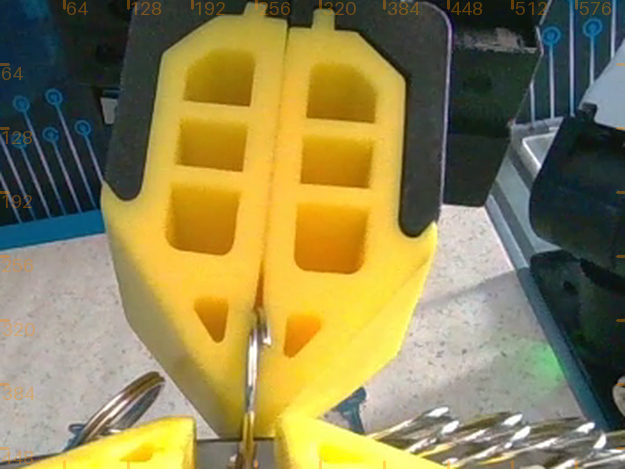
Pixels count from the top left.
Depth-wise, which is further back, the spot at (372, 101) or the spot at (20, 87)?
spot at (20, 87)

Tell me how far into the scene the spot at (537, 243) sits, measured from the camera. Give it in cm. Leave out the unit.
55.1

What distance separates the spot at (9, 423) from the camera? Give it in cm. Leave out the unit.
47.7

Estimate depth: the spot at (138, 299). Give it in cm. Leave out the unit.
10.2

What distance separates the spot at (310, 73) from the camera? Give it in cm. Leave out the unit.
10.9

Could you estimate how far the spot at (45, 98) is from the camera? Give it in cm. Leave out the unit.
66.9

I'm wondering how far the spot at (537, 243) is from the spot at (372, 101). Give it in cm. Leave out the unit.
46.9

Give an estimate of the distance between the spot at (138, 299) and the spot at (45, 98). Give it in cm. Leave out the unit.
63.5

